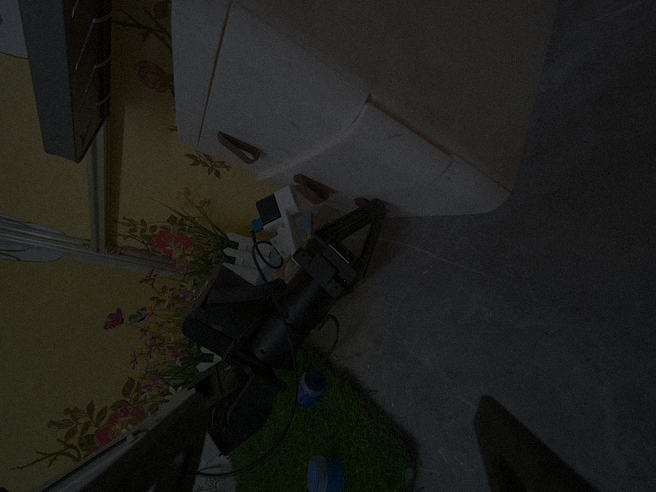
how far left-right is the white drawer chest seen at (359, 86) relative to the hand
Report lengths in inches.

0.5 inches to the right.

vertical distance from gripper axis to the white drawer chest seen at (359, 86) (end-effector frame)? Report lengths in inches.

3.7 inches up.

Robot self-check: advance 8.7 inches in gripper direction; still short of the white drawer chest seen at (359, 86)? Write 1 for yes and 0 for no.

0

